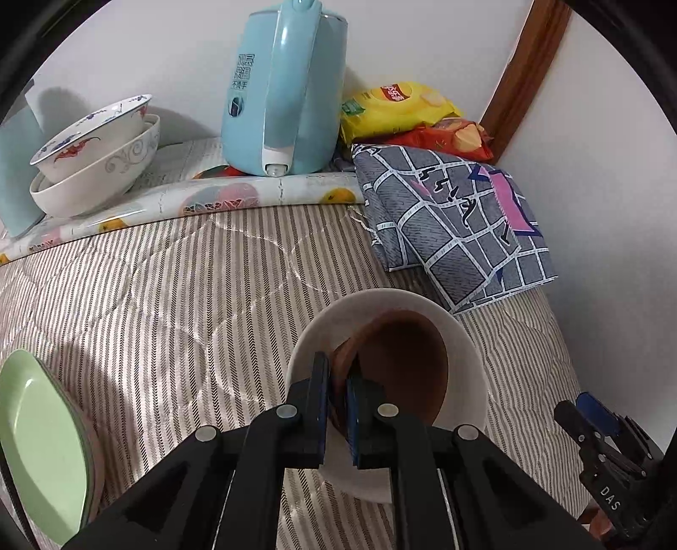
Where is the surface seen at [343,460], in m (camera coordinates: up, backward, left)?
(-0.084, -0.112, -0.005)

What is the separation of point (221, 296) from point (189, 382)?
0.238 ft

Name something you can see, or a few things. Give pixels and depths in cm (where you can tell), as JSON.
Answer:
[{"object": "white bowl", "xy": [465, 351], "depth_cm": 15.0}, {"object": "brown bowl", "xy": [402, 363], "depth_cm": 12.6}, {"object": "green plate", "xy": [42, 444]}, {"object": "light blue kettle", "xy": [287, 85], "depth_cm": 14.2}, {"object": "folded grey checked cloth", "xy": [457, 228]}]

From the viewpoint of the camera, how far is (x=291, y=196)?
0.24 m

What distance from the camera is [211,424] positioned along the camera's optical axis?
144 mm

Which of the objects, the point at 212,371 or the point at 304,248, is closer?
the point at 212,371

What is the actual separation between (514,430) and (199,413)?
27.1cm

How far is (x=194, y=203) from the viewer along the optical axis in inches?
8.35

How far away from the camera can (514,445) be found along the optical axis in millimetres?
172

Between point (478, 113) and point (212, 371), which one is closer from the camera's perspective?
point (212, 371)

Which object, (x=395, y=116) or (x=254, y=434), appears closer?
(x=254, y=434)

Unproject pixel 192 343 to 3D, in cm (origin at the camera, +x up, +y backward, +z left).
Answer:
(-3.6, -16.9, 10.5)

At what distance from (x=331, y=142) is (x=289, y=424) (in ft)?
0.96

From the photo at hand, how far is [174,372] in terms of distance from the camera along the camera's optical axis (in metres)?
0.15

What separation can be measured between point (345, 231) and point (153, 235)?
0.640 ft

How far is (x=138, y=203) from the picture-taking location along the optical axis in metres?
0.19

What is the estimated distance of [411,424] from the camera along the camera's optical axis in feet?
0.22

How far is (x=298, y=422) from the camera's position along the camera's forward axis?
0.07 metres
